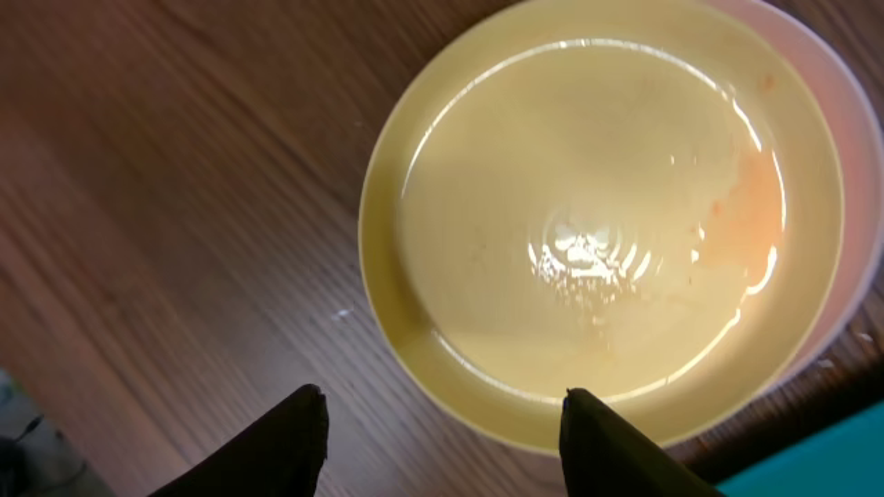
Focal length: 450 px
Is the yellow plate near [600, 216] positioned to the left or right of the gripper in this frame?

Right

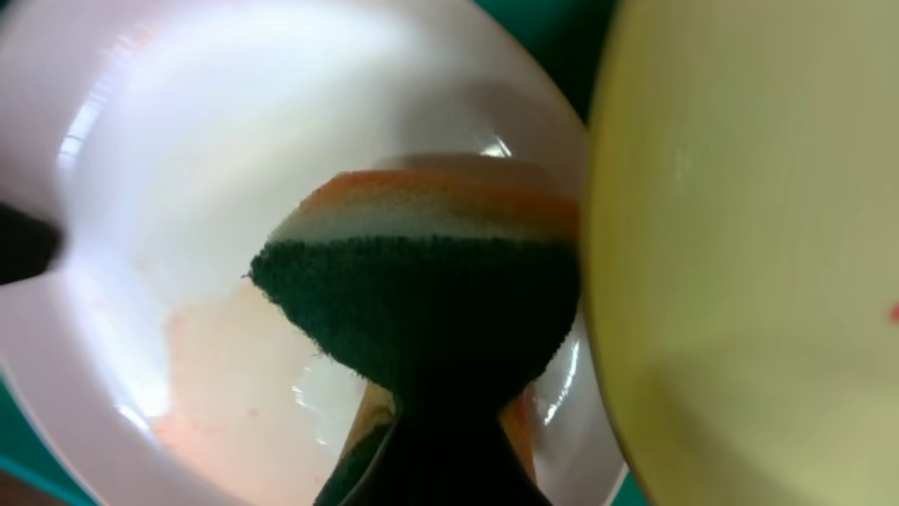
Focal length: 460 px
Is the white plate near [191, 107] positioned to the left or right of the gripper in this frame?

Left

